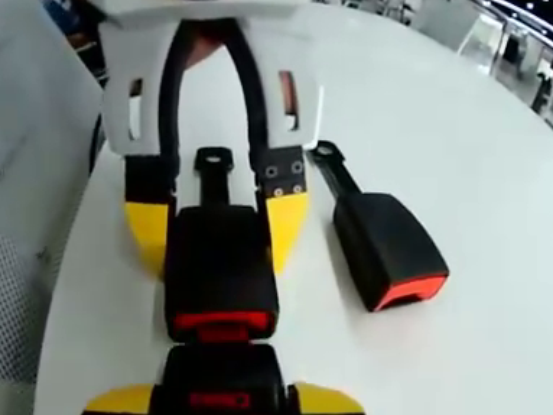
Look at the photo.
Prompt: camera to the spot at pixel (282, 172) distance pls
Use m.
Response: About 0.139m.

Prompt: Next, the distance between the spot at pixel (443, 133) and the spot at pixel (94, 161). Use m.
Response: Best guess: 0.401m.

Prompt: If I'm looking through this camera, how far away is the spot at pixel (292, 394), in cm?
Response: The depth is 10.0cm.

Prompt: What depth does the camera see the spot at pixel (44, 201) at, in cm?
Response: Depth: 18.3cm.

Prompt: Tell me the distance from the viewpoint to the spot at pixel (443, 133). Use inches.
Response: It's roughly 13.7in from the lens.

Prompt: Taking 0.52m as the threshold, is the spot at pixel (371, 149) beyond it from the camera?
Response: nope

